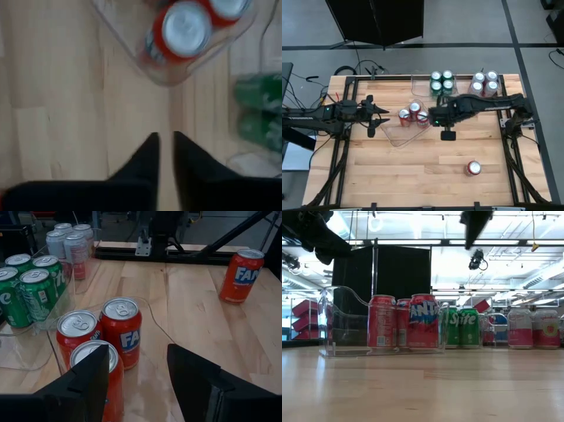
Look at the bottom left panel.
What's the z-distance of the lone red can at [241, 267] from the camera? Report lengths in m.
0.430 m
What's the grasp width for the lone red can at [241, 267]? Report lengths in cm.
6.6 cm
